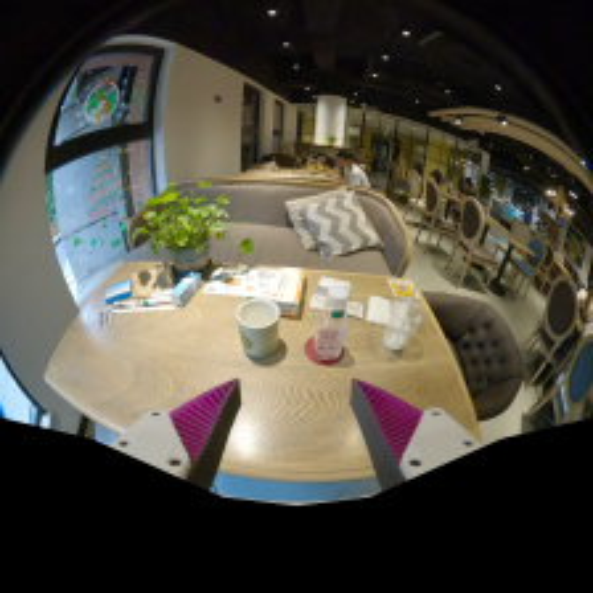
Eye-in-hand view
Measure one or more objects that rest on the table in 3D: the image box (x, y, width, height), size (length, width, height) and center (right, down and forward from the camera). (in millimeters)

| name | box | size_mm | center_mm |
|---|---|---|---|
| white ceramic mug | [236, 296, 45, 61] | [92, 85, 97] | [-77, 70, 482] |

